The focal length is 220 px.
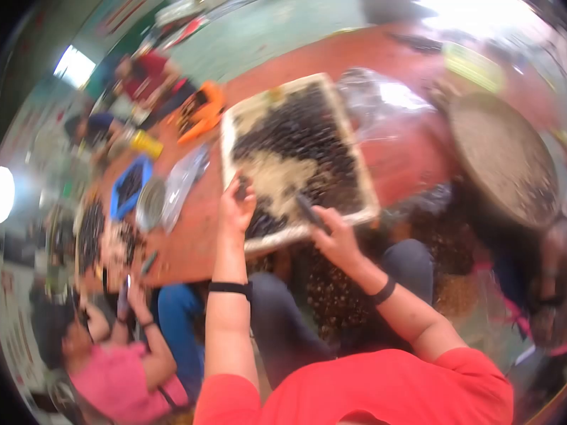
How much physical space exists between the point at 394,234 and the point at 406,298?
60.4cm

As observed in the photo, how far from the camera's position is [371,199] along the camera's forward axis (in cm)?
55.2

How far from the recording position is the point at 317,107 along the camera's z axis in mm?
675

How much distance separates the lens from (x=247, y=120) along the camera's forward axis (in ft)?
2.57

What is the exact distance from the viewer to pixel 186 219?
786 millimetres

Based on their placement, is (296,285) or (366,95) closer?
(366,95)

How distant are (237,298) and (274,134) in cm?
53.8

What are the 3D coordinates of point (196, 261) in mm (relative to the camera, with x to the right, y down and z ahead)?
(-303, 167, 699)

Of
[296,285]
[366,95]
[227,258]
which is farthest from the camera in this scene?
[296,285]

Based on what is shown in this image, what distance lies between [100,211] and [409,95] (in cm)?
174.0

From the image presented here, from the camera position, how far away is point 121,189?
98.8 cm

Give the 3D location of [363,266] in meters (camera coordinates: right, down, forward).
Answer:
(0.147, 0.100, 0.376)

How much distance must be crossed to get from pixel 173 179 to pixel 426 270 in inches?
33.19

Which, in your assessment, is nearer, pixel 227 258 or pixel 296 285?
pixel 227 258

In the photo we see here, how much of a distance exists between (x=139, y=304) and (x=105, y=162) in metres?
1.29

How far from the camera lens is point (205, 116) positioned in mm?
865

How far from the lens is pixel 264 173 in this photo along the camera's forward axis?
0.70 meters

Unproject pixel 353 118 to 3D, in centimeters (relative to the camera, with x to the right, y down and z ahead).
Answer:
(21.2, -29.3, 60.6)

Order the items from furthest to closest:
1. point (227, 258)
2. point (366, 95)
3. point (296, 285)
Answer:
point (296, 285) > point (366, 95) > point (227, 258)

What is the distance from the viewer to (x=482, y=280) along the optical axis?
0.46 meters

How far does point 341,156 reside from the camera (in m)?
0.61

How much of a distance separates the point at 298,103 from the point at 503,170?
28.94 inches
